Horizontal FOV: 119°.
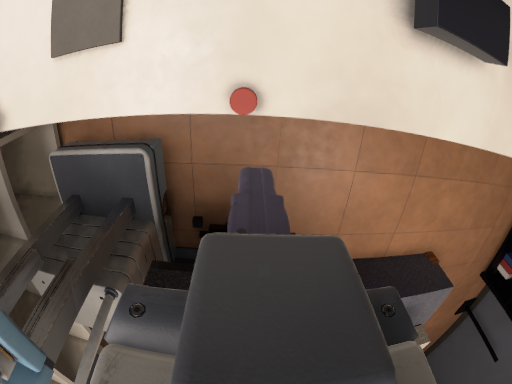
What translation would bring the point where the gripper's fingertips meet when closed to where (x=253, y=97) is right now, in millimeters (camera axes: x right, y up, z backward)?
(-3, 104, -112)

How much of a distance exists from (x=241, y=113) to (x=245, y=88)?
3.1 centimetres

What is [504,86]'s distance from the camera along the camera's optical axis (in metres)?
0.26

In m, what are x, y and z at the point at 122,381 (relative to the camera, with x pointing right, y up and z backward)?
(-0.028, -0.039, -0.035)

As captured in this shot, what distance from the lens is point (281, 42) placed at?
261 mm

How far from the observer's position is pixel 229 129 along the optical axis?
3.454ft

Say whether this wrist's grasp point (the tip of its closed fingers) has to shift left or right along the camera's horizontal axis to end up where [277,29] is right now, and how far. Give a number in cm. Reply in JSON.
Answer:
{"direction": "right", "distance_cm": 2.6}

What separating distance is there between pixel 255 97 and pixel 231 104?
3.0cm

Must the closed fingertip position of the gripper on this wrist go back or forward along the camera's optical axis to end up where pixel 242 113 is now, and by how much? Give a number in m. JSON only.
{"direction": "forward", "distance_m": 0.121}

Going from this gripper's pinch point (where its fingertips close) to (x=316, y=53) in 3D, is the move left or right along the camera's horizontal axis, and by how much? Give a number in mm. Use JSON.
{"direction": "right", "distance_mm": 76}

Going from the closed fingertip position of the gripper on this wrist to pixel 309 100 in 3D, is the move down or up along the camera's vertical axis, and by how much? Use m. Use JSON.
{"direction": "up", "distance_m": 0.109}

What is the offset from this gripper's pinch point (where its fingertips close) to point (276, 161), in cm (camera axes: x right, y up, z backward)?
(9.5, 13.2, -96.3)

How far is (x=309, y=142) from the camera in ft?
3.57

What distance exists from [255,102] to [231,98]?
0.03 m

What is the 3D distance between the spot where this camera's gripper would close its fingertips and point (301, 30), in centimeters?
21.4

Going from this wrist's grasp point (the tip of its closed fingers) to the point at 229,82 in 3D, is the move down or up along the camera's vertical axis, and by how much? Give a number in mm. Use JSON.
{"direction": "up", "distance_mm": 127}

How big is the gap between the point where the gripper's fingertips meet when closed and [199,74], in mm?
190

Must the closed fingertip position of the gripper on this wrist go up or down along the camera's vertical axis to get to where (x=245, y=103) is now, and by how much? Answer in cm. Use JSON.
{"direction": "up", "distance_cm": 9.8}

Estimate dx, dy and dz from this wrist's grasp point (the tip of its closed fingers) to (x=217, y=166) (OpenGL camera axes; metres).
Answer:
(-0.180, 0.110, -0.969)

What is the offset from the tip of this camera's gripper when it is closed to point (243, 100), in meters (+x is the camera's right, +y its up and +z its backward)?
(-0.015, 0.101, -0.113)
